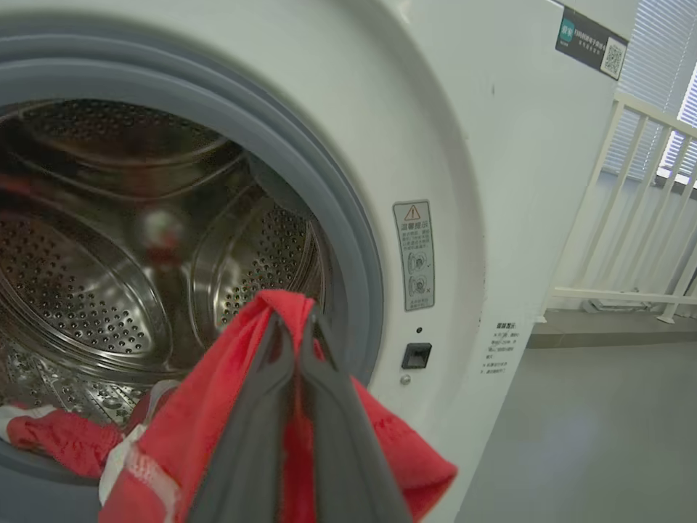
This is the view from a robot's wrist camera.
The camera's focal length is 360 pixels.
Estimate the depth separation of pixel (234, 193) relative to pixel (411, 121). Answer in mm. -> 253
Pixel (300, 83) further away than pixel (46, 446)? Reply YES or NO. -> NO
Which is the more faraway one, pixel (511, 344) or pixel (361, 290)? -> pixel (511, 344)
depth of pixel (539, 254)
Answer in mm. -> 263
